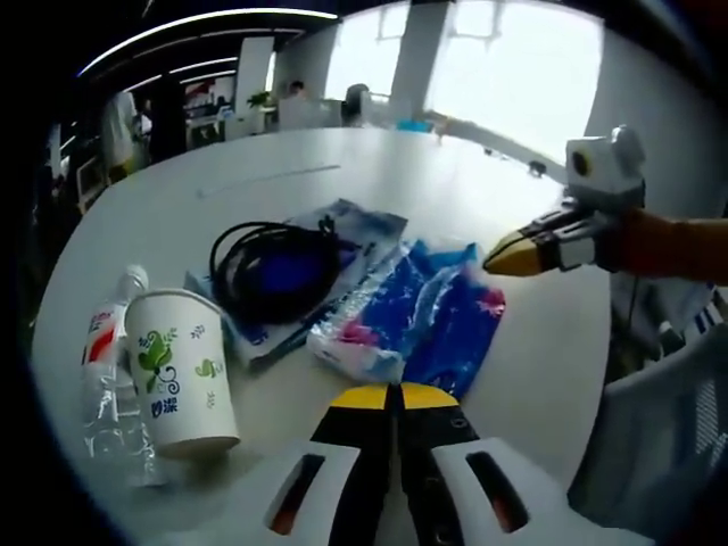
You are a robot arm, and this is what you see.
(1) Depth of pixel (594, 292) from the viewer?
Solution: 0.286 m
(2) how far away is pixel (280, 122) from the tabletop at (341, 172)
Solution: 1.221 m
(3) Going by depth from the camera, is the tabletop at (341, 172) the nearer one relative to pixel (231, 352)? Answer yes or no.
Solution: no
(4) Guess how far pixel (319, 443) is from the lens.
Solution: 0.063 m
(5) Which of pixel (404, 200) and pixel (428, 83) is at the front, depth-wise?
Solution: pixel (404, 200)
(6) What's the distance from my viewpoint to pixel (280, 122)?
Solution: 1.170 m
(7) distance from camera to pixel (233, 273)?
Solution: 0.172 m
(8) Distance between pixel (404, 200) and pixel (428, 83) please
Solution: 2.690 m
